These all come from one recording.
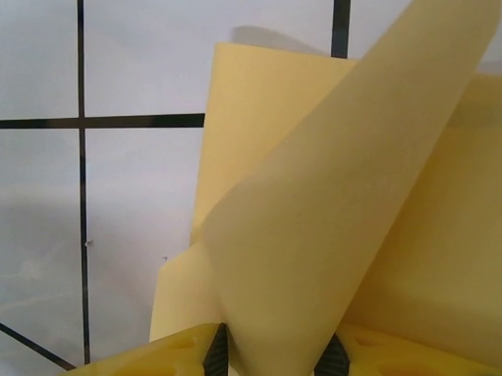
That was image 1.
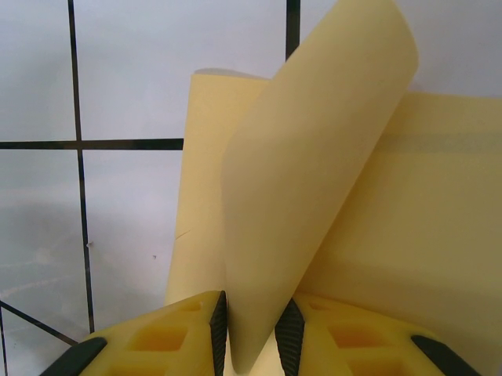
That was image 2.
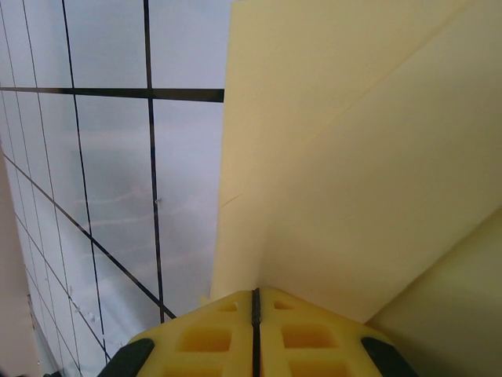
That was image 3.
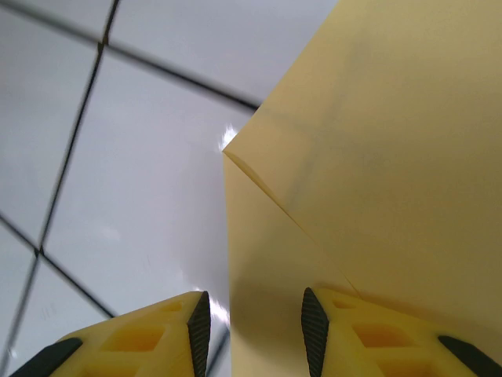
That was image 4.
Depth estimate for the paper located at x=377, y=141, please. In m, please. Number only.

0.085

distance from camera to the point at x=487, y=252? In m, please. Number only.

0.076

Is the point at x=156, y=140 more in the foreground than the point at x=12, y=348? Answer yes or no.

yes

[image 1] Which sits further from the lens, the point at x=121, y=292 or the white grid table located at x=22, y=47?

white grid table located at x=22, y=47

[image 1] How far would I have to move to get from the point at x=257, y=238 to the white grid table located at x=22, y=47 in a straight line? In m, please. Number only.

0.141

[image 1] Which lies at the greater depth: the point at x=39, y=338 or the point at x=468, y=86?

point at x=39, y=338

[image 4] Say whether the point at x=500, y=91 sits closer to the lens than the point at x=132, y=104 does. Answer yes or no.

yes

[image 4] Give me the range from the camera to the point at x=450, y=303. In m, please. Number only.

0.079

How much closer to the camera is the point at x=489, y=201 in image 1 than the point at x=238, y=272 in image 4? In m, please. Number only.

0.033

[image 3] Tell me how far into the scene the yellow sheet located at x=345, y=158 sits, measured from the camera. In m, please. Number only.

0.066

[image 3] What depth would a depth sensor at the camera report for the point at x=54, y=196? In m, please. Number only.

0.282

